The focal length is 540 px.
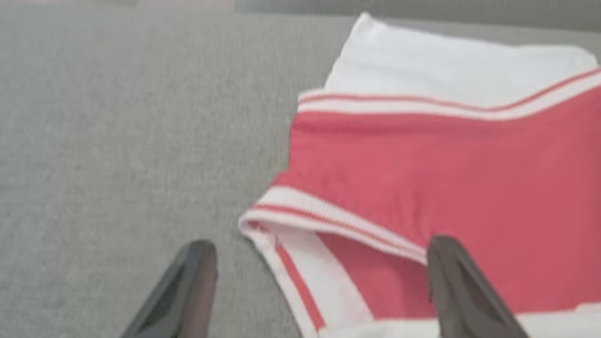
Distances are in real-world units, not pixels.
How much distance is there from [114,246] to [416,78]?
0.17 m

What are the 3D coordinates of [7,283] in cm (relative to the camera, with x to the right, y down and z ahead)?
(-9.3, 3.7, 17.1)

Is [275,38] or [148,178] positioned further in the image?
[275,38]

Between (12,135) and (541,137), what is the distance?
22.6 centimetres

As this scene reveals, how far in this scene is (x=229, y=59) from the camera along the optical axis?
0.29 m

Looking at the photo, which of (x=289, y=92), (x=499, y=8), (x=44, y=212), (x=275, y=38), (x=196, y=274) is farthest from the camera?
(x=499, y=8)

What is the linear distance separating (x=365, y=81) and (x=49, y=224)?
0.15 meters

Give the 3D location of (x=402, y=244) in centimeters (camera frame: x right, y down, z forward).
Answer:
(3.4, 2.5, 17.8)

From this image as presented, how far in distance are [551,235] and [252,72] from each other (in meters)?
0.17

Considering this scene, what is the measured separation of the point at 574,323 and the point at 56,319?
0.15m

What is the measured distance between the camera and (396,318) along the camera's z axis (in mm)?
160

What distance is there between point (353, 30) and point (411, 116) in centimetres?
11.2

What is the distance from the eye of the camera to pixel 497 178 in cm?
21.0

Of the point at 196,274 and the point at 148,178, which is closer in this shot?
the point at 196,274

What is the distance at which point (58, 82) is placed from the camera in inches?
10.63

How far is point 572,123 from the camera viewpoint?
0.23m

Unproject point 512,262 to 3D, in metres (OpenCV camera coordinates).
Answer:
(0.072, 0.032, 0.179)

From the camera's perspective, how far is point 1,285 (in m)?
0.17

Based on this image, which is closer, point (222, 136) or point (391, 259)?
point (391, 259)

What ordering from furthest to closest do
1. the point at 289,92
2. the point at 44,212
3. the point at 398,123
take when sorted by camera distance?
the point at 289,92, the point at 398,123, the point at 44,212

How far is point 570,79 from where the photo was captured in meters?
0.26

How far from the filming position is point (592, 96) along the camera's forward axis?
24.4 centimetres

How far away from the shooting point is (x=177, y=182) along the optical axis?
0.21 m
